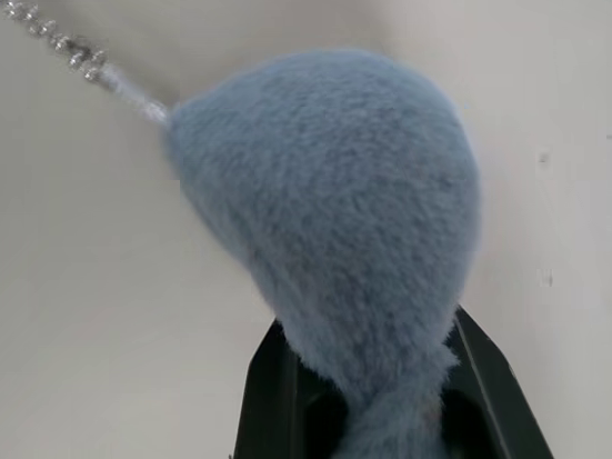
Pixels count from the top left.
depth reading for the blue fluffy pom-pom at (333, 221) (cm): 6.2
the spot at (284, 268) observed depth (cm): 6.3
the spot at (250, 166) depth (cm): 6.7
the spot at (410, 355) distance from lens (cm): 6.1
